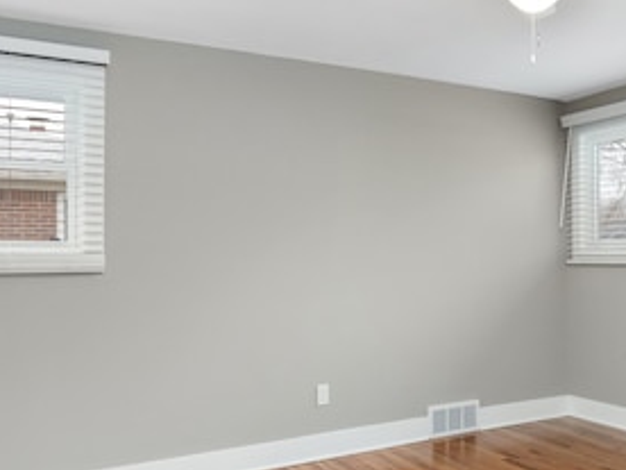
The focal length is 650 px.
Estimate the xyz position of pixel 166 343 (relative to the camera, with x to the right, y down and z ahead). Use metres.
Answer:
(-0.74, 0.58, 3.53)

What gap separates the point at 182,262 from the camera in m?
3.60

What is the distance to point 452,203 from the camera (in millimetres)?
4324

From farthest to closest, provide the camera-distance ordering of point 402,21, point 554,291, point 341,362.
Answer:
point 554,291 > point 341,362 > point 402,21

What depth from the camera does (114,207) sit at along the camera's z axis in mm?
3475

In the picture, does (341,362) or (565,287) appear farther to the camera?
(565,287)

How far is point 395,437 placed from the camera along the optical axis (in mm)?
4027

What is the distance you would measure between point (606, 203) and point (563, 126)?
0.67m

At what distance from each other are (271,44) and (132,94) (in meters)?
0.77

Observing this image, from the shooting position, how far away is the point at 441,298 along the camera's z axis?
4.24m

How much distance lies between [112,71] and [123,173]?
0.52 metres

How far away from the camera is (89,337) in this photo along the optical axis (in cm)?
339

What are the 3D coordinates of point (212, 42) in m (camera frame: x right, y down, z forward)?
(-0.51, -1.02, 3.64)

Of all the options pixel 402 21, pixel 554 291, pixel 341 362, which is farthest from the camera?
pixel 554 291

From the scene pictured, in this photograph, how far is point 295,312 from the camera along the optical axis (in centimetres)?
384

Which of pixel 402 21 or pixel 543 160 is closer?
pixel 402 21

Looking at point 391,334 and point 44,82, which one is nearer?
point 44,82

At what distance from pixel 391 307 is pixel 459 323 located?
542 mm

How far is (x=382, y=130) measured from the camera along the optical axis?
13.5ft

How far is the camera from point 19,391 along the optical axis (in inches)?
128

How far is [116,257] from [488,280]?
241 cm

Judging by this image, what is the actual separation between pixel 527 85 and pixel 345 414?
2497mm

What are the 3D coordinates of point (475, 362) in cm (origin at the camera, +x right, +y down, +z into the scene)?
(113, 87, 433)
